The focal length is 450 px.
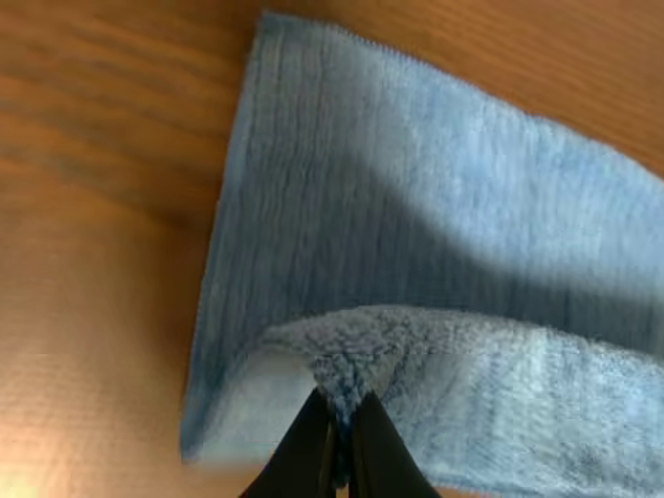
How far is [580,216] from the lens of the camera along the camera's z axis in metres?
0.232

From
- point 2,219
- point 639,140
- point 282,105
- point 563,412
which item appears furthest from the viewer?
point 639,140

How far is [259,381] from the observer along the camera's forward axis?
0.149 m

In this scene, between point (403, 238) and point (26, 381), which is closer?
point (26, 381)

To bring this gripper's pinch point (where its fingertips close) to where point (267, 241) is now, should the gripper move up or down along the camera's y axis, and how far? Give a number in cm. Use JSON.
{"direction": "up", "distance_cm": 3.7}

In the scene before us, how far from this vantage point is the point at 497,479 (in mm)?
199

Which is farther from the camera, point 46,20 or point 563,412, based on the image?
point 563,412

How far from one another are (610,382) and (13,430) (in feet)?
0.778

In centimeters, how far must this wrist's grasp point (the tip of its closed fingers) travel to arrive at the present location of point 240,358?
7.7

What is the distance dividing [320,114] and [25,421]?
0.149m

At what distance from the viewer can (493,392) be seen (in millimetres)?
196

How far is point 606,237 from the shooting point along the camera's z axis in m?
0.239

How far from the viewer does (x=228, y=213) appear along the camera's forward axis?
0.554ft

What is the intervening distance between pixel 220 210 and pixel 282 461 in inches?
4.68

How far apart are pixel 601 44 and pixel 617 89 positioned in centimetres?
2.7

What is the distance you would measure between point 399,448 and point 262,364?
3.43 inches

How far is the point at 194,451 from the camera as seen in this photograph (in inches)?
6.36

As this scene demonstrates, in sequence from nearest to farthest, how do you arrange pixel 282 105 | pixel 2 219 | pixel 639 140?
pixel 2 219 → pixel 282 105 → pixel 639 140

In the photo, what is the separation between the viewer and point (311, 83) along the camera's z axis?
18.2 centimetres

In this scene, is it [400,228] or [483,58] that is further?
[483,58]

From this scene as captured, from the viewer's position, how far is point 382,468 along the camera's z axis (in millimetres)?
61

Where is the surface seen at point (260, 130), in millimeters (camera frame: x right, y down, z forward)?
(-27, -46, 174)

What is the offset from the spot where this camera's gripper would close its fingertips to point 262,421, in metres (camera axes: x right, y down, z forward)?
(-0.025, 0.027, 0.062)

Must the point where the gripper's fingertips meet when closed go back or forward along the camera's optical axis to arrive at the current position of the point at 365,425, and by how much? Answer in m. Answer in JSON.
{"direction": "back", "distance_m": 0.021}

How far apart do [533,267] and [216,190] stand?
15.5 cm

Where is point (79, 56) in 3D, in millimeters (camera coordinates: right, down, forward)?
(-85, -65, 151)

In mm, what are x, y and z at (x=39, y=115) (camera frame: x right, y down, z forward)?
(-95, -43, 147)
